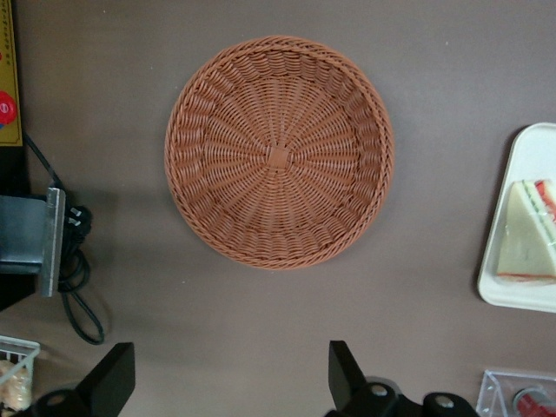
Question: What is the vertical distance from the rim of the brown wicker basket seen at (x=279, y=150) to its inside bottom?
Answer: 4.6 centimetres

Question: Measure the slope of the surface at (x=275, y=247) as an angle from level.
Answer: 51°

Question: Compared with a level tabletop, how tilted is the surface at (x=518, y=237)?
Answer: 47°

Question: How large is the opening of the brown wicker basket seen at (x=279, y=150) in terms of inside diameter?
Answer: 27.5 centimetres

